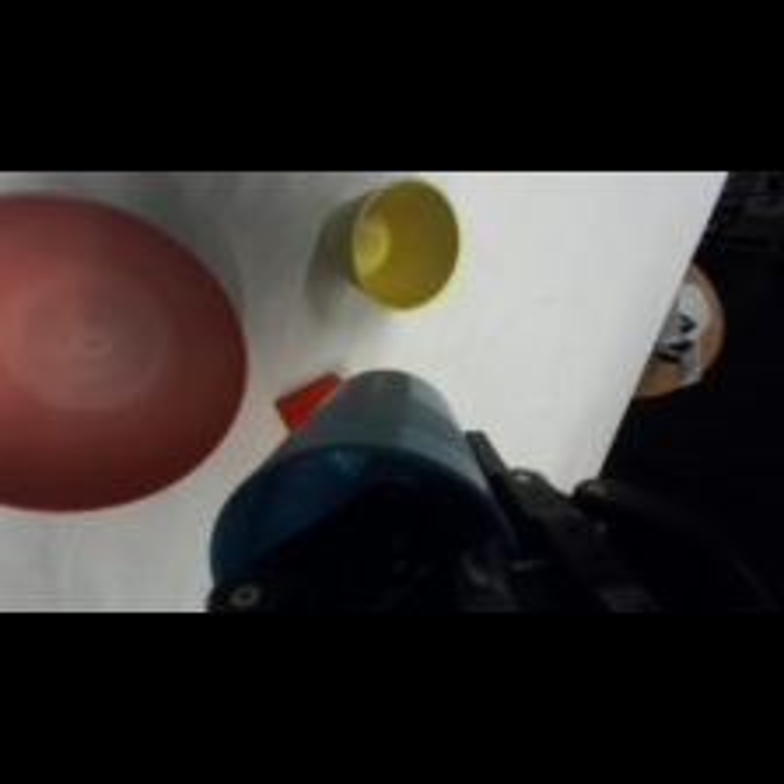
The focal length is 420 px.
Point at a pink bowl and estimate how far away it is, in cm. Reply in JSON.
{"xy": [124, 362], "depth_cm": 28.0}
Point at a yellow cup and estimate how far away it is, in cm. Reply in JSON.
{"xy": [397, 243], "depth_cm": 33.4}
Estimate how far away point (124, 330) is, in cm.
27.5
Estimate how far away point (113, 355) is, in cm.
27.6
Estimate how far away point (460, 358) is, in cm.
41.9
